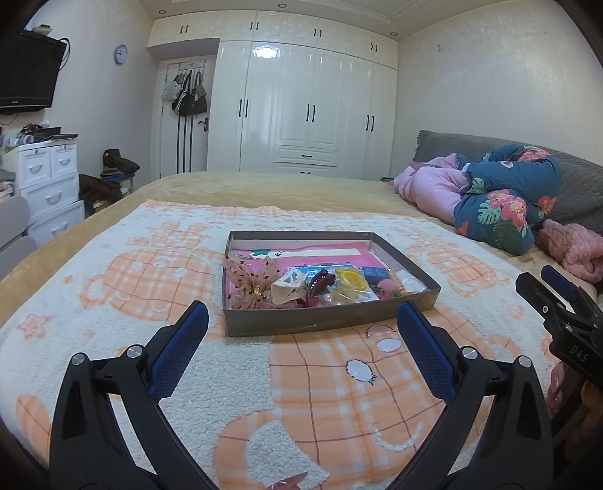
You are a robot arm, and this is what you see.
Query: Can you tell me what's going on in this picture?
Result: Two black grippers with blue pads are held over a bed in a bedroom, where a shallow open box of colourful odds and ends sits on a fleecy blanket, with white wardrobes behind.
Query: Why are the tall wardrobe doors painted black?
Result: They're white; only the handles are dark.
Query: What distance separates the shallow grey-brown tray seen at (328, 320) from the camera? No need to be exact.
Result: The camera is 25cm from the shallow grey-brown tray seen at (328, 320).
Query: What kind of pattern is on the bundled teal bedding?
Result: Pink flowers and green leaves
